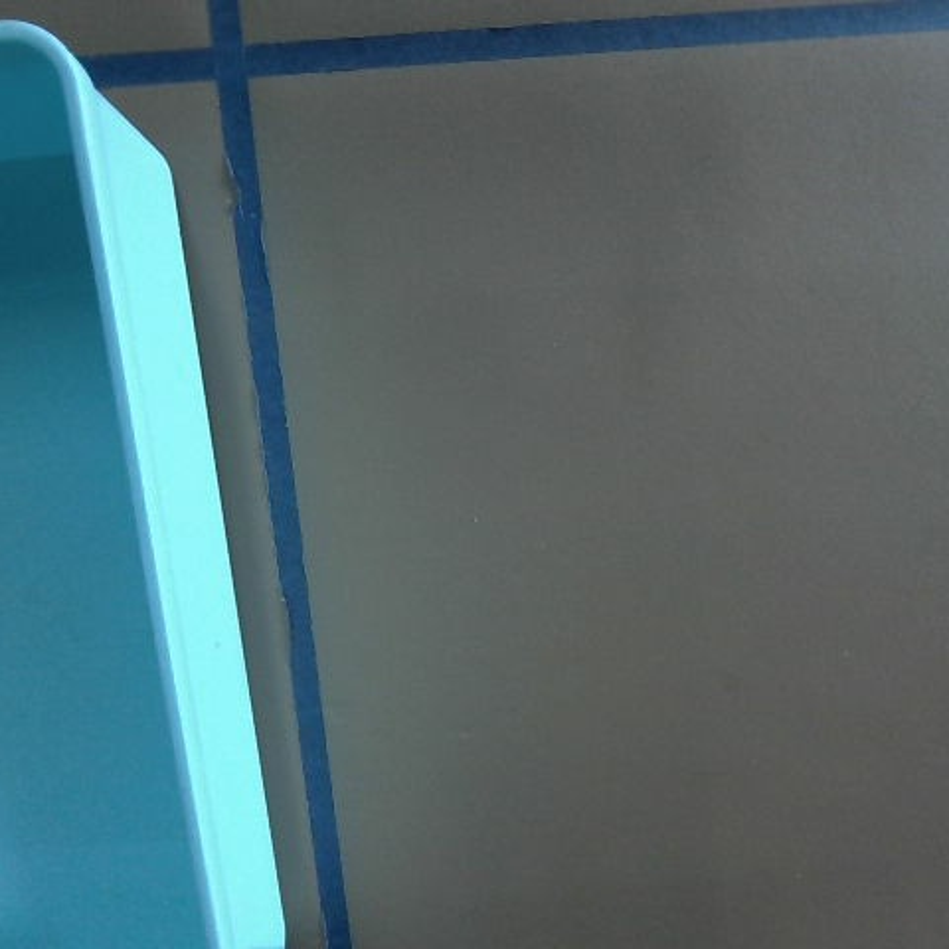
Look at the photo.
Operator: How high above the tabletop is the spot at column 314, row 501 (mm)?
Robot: 0
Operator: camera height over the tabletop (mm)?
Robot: 324
